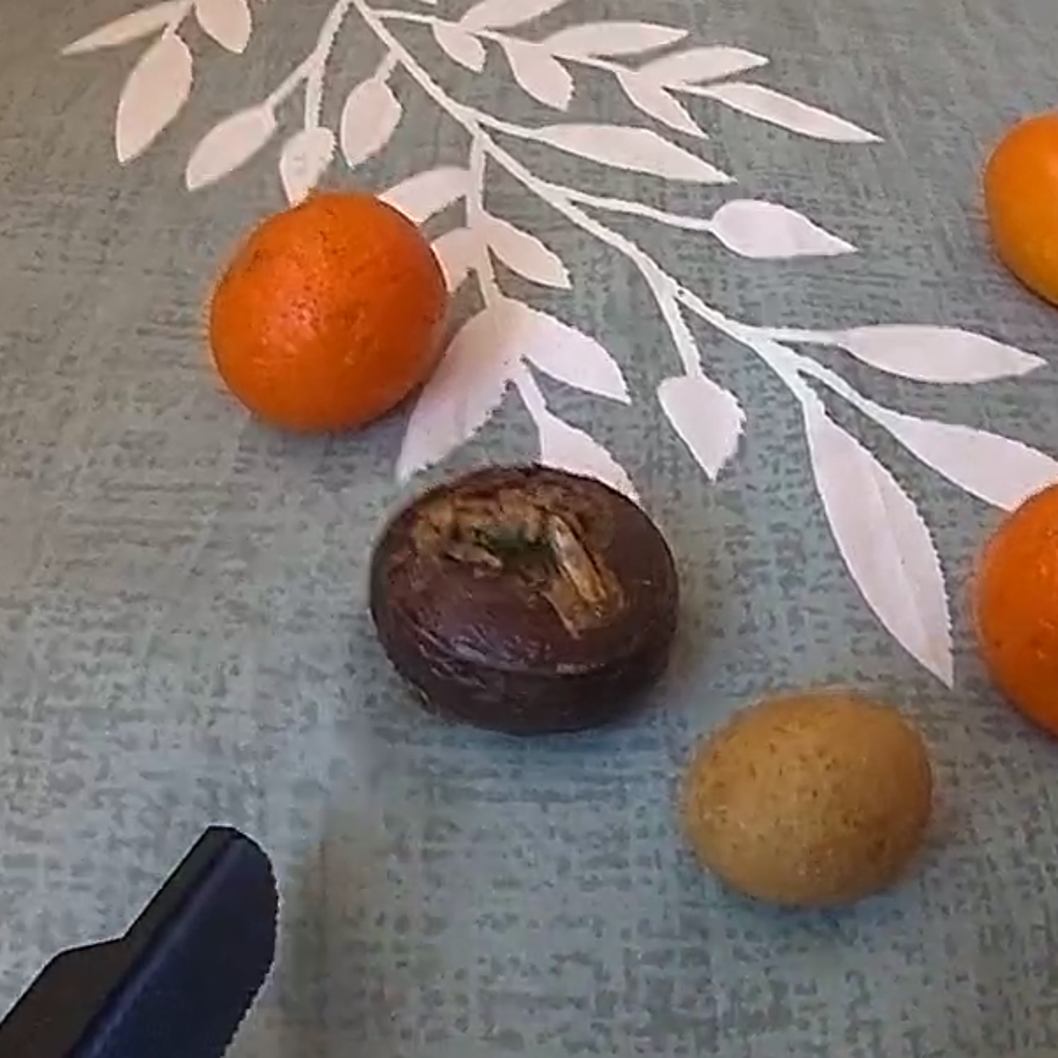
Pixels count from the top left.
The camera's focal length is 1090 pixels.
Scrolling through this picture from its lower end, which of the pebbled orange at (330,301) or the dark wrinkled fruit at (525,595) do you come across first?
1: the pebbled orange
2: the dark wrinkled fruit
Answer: 2: the dark wrinkled fruit
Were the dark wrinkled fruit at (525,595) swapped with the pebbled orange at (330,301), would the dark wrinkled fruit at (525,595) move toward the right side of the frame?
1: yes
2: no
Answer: 2: no
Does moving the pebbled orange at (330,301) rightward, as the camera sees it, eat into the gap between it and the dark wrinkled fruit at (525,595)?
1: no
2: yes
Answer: 2: yes
